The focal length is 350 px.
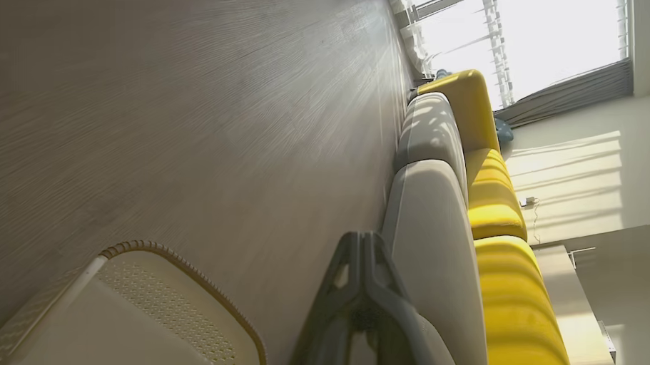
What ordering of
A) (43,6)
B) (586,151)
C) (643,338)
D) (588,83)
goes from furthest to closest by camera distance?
(588,83)
(586,151)
(643,338)
(43,6)

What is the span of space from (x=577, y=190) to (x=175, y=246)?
284.1cm

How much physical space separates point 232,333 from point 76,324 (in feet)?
0.576

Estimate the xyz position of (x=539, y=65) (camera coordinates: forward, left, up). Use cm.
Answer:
(347.6, -224.8, 123.9)

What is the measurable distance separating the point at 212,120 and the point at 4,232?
0.434 m

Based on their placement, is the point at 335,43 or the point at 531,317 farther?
the point at 335,43

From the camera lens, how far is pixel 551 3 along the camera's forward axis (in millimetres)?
3200

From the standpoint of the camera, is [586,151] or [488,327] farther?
[586,151]

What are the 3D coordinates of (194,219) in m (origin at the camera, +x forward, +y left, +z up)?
(0.677, 0.237, -0.070)

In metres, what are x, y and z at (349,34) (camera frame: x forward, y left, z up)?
(1.911, -0.136, 0.790)

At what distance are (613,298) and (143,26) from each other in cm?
264.8

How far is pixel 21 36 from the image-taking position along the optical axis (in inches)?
19.97

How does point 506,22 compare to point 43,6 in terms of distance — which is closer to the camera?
point 43,6

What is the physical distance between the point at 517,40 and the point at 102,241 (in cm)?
400.3

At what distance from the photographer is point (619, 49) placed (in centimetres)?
320.9

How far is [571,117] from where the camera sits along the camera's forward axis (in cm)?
342.1

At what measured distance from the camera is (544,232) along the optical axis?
2.220 meters

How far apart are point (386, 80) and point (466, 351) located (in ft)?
6.344

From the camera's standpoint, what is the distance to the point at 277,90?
107.9cm

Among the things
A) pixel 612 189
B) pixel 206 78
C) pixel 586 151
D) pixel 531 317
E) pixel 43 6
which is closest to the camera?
pixel 43 6

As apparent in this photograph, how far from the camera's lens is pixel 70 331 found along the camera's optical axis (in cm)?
40.5

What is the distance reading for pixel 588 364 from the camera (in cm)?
141.6

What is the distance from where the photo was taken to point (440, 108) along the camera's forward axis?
2.482 metres
